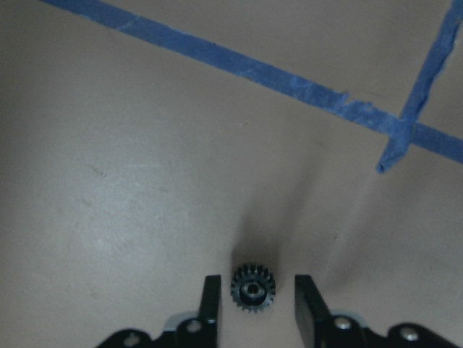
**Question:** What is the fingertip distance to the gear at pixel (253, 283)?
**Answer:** 0.7 centimeters

